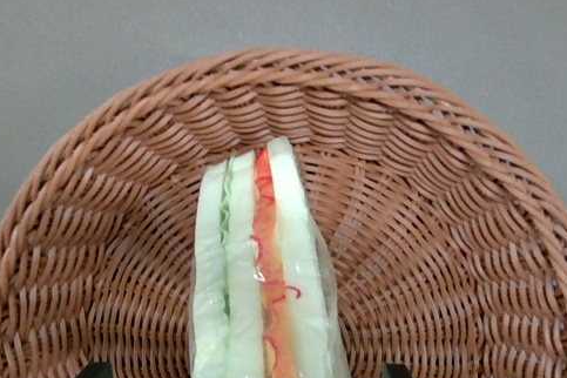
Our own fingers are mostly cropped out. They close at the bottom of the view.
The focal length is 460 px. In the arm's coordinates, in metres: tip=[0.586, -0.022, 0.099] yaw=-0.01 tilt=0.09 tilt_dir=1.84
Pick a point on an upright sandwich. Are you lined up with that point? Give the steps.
Upright sandwich: pixel (264, 314)
Going straight down, the gripper lands at: (251, 371)
Error right in the picture: about 0.006 m
Error up in the picture: about 0.021 m
Picture right, in the arm's axes = (cos(yaw), sin(yaw)) = (cos(-0.01), sin(-0.01)) = (1.000, -0.010)
Picture up, in the arm's axes = (-sin(yaw), cos(yaw)) = (0.010, 1.000)
Move = error right * picture right + error up * picture up = 0.006 * (1.000, -0.010) + 0.021 * (0.010, 1.000) = (0.006, 0.021) m
New position = tip + move = (0.586, -0.022) + (0.006, 0.021) = (0.592, -0.001) m
Length of the move = sqrt(0.006^2 + 0.021^2) = 0.022 m
Lined up (within 0.02 m)? 0.022 >= 0.02, so no
